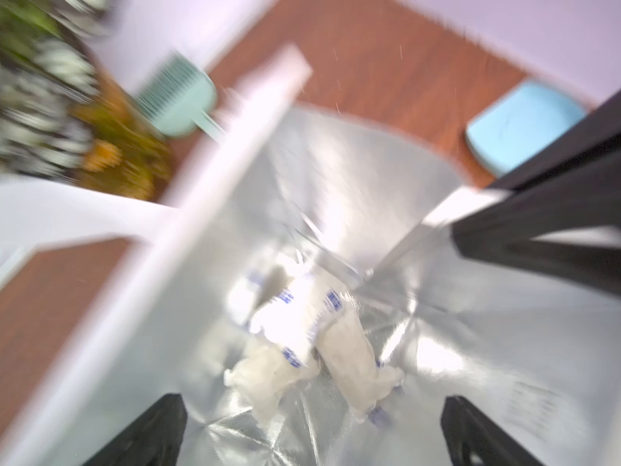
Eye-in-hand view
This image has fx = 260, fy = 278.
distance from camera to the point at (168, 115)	430 mm.
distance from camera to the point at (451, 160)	379 mm.
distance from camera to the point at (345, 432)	286 mm.
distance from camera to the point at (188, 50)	472 mm.
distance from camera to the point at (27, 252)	400 mm.
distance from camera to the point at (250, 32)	487 mm.
